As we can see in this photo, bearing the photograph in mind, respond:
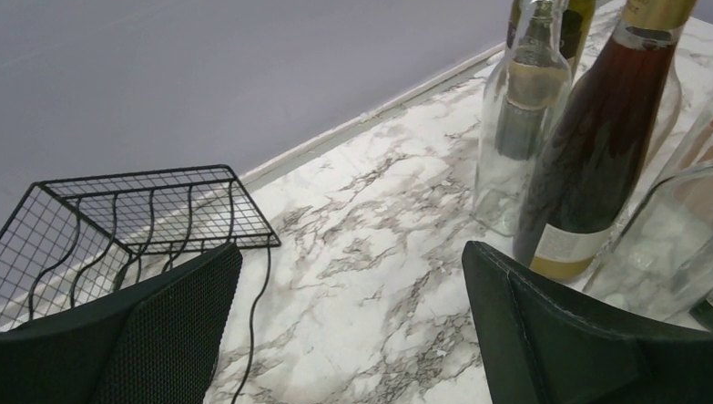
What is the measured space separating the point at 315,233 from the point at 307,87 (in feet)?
0.628

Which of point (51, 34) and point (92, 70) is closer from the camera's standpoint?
point (51, 34)

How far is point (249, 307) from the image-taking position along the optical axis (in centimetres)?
42.9

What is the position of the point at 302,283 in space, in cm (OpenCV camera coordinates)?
(-5.9, 8.9, 43.8)

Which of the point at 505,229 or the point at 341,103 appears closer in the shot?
the point at 505,229

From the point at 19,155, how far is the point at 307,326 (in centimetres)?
33.5

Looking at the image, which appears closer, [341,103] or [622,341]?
[622,341]

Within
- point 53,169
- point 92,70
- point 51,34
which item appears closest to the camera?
point 51,34

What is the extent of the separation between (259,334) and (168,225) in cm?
20.9

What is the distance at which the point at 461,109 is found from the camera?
0.561m

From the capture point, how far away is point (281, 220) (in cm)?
49.6

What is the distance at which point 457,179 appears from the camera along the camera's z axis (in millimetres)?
488

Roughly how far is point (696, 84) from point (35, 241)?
0.864 m

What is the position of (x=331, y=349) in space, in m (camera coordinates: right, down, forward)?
(-0.025, 0.145, 0.389)

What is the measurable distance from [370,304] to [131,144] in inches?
12.59

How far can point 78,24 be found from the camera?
1.159 ft

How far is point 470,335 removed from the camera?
374 mm

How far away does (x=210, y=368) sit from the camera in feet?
0.404

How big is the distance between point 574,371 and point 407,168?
44.7 centimetres

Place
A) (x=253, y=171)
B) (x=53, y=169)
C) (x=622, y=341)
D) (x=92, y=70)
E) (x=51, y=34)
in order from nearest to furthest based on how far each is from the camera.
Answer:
(x=622, y=341) < (x=51, y=34) < (x=92, y=70) < (x=53, y=169) < (x=253, y=171)

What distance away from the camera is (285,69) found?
0.483 m

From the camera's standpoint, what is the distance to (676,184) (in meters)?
0.221

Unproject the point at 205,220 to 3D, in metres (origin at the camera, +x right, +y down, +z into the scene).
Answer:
(-0.195, 0.023, 0.515)
